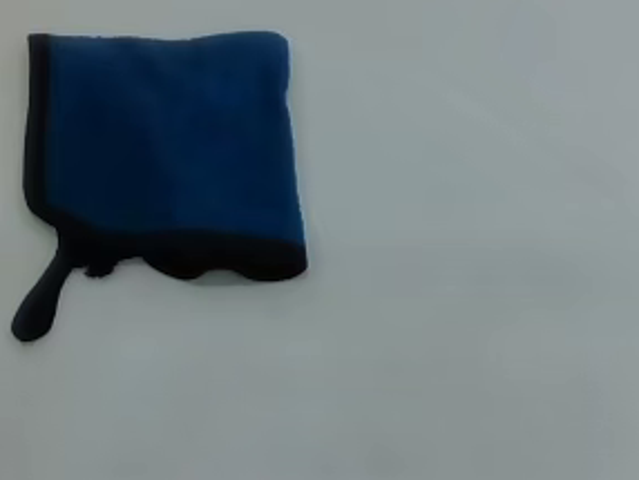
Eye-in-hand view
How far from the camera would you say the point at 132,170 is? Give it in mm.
559 millimetres
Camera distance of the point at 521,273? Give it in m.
0.55 metres
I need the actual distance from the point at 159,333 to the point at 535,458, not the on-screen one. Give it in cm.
15 centimetres
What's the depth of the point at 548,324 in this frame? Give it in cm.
54 centimetres
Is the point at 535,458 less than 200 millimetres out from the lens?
no
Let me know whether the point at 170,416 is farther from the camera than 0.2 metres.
yes
